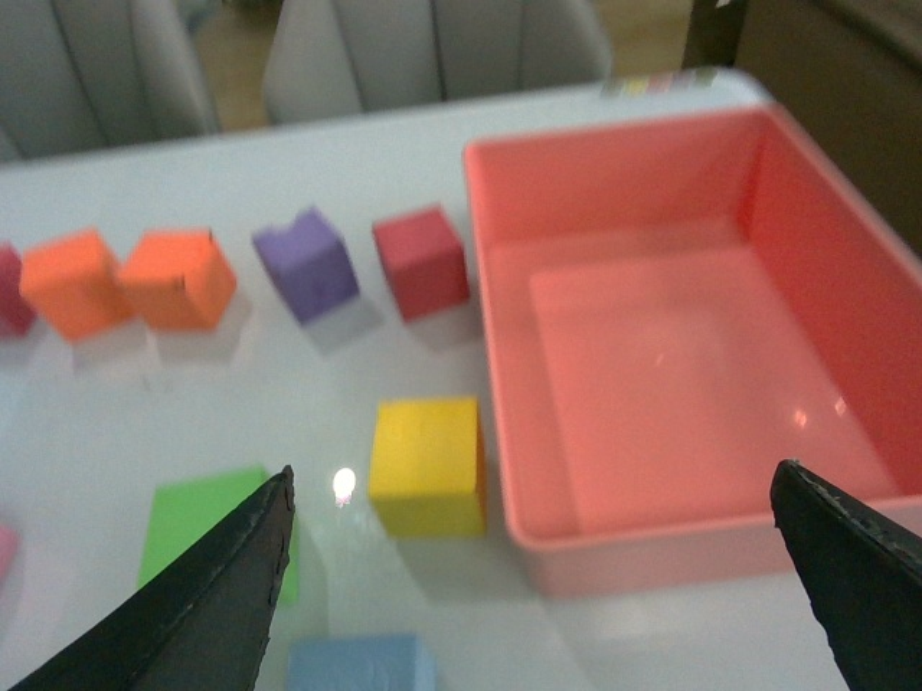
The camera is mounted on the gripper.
Prompt: If you crop this photo from the top edge downward, is the pale blue block at [372, 662] the last of the two to be cut away, compared with the yellow cube at [427, 482]?
Response: yes

Prompt: A gripper heading camera-left to come level with the pale blue block at [372, 662] halts here. Which error is this, overshot or stopped short?
Response: stopped short

